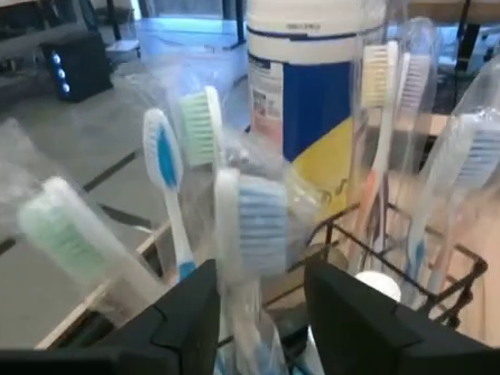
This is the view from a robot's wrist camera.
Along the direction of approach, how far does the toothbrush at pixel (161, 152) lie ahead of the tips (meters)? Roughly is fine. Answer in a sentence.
Along the tool axis, the toothbrush at pixel (161, 152) sits beyond the tool tip by 0.04 meters.
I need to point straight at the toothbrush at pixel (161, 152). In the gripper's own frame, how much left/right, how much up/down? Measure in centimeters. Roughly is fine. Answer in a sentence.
To center the toothbrush at pixel (161, 152) on the tool axis, the gripper moves 4 centimeters to the left and 3 centimeters up.
